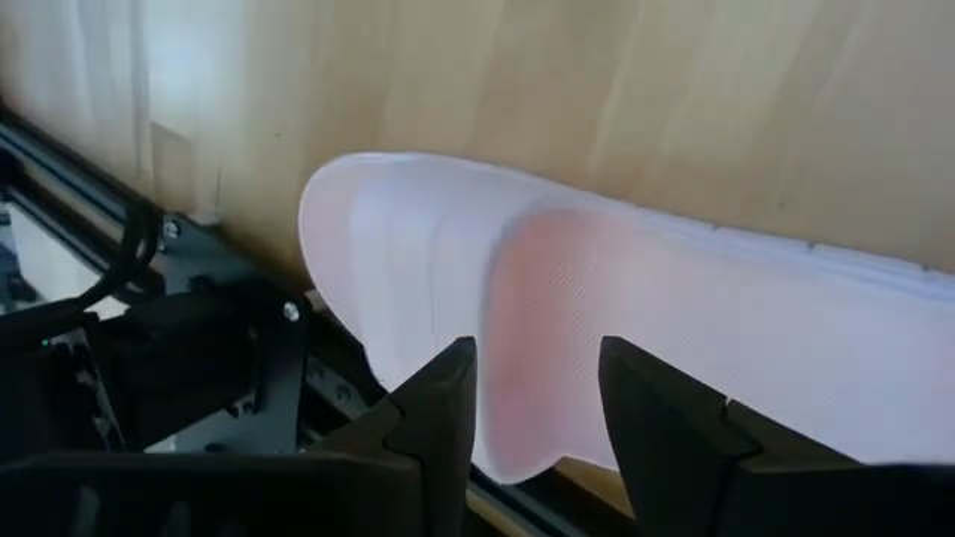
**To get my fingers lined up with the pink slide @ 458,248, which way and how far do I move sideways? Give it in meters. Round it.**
Just about 0.02 m to the left.

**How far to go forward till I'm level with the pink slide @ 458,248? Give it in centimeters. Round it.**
That'd be 6 cm.

